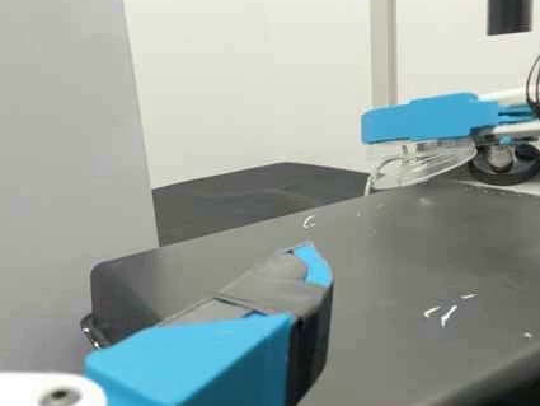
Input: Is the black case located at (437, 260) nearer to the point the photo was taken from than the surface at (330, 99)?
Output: Yes
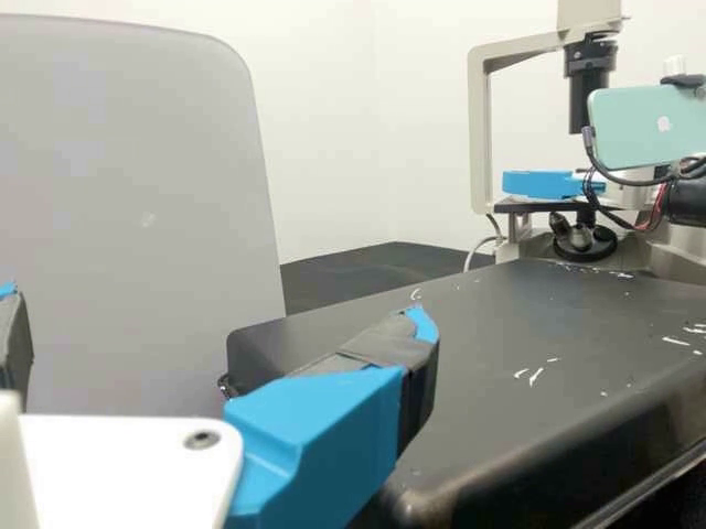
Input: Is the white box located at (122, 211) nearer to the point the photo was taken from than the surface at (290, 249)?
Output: Yes
